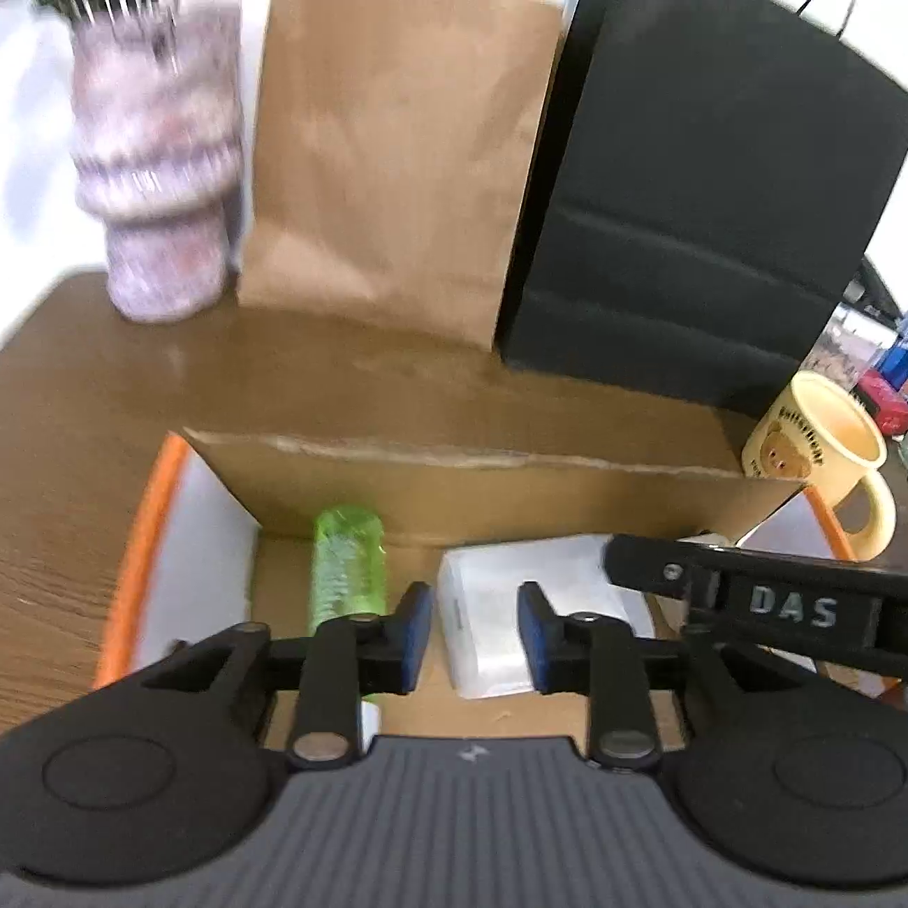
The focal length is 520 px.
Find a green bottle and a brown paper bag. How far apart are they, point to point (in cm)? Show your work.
Green bottle: at (348, 559), depth ≈ 21.9 cm
Brown paper bag: at (399, 114), depth ≈ 28.8 cm
Gap in the image plane ≈ 27.4 cm
Depth gap = 28.8 − 21.9 = 6.9 cm
Straight-line distance = √(gap in the image plane² + depth gap²) = √(27.4² + 6.9²) = 28.3 cm
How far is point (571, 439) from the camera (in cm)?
35.0
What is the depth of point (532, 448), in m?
0.337
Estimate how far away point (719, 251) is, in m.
0.316
